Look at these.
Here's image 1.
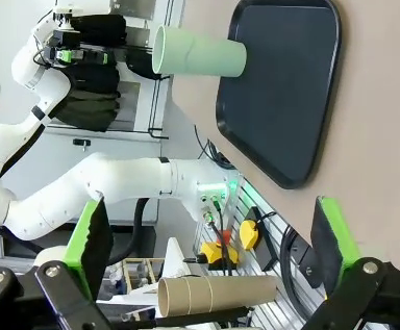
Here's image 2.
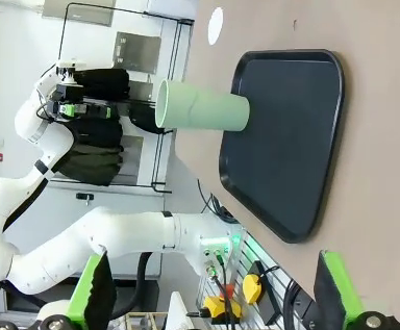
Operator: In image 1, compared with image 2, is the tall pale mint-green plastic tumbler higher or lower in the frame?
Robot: higher
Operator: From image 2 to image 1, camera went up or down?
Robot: down
